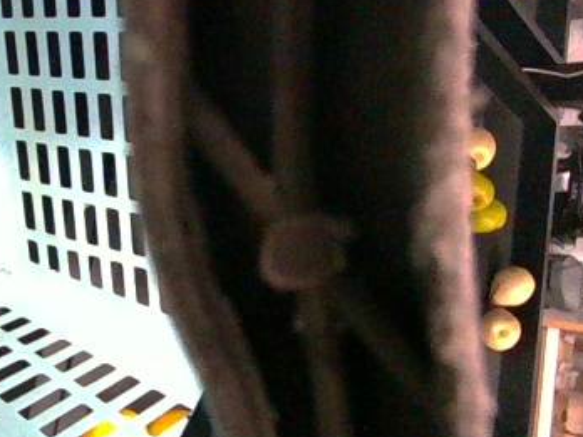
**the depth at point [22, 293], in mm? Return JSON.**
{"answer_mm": 342}

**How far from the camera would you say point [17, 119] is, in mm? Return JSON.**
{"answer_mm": 311}

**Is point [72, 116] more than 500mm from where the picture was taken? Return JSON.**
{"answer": false}

